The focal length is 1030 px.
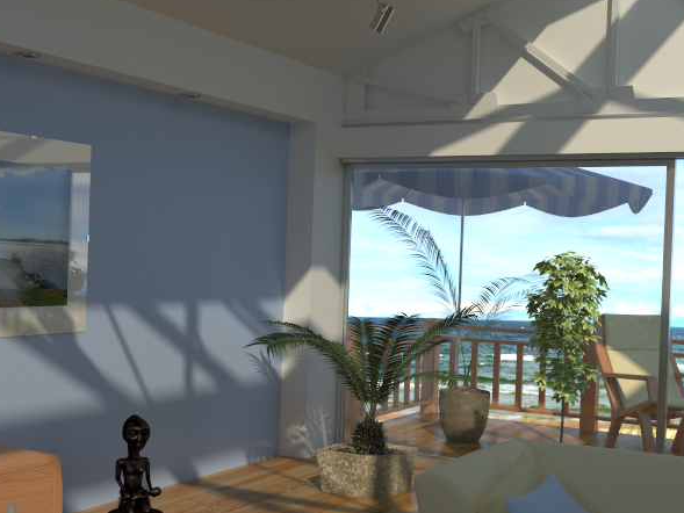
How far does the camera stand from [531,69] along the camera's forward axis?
6.43 m

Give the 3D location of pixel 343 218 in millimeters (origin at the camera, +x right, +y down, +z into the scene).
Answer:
(8, -258, 7069)

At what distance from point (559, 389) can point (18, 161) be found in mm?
3050

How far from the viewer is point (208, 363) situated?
611 cm

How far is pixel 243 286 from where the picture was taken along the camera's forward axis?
6.40 meters

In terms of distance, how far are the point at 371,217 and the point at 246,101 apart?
138 cm

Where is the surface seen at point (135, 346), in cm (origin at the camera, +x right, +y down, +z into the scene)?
(-111, 48, 553)

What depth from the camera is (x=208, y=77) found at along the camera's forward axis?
18.7ft

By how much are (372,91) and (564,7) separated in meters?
1.39

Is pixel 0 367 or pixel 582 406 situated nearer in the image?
pixel 0 367

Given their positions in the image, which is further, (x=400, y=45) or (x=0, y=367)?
(x=400, y=45)

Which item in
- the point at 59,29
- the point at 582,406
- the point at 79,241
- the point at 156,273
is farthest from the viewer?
the point at 582,406

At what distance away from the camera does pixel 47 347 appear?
497 centimetres

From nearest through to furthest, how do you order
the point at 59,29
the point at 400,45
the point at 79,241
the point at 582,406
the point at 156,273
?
the point at 59,29, the point at 79,241, the point at 156,273, the point at 582,406, the point at 400,45

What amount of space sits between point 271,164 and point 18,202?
7.10 feet

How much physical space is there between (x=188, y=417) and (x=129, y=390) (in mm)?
564

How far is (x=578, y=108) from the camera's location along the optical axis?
6225 mm

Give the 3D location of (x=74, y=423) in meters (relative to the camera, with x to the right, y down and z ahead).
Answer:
(-1.34, 0.84, 5.15)

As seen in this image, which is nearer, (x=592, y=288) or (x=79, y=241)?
(x=79, y=241)

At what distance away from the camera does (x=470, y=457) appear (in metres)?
3.56

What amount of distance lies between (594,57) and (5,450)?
4044 millimetres

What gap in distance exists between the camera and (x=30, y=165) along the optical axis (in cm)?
483

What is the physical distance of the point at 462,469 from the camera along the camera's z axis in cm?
342
